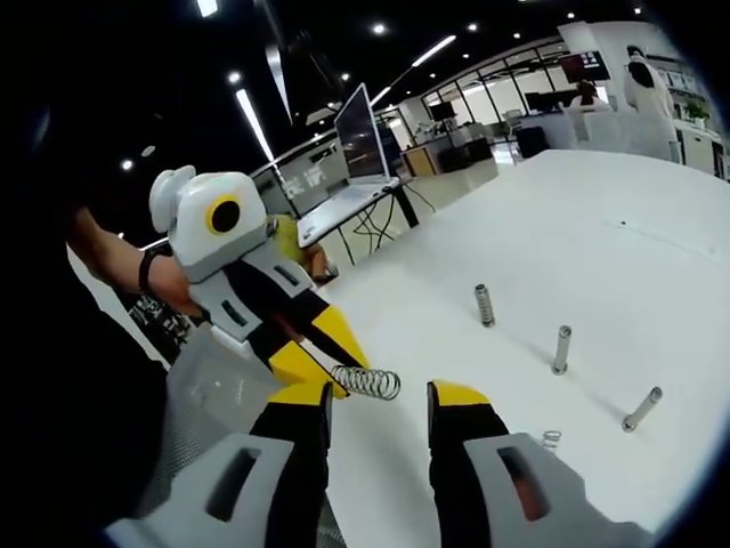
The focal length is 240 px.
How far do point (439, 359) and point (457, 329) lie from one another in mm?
48

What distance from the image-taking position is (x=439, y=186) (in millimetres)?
3802

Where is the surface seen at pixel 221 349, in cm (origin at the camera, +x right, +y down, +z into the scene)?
(-23.1, 10.6, 29.9)

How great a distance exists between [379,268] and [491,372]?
356 millimetres

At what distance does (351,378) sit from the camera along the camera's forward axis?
0.433 ft

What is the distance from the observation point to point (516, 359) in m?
0.212

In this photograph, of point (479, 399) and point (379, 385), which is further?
point (379, 385)

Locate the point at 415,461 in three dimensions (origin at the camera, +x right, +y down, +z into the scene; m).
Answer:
(0.036, 0.167, 0.173)

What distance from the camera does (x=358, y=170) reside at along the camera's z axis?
25.62 inches

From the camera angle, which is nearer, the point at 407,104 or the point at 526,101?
the point at 526,101

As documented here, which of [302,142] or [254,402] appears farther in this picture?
[302,142]

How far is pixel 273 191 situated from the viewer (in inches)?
194.80

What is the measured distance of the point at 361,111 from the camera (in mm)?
464

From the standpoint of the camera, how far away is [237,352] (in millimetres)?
133

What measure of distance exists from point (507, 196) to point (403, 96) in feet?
20.702

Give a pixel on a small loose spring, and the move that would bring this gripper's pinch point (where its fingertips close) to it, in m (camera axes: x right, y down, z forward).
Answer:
(551,437), offset (0.141, 0.069, 0.001)

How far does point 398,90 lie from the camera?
189.88 inches

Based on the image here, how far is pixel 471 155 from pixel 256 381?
17.519ft
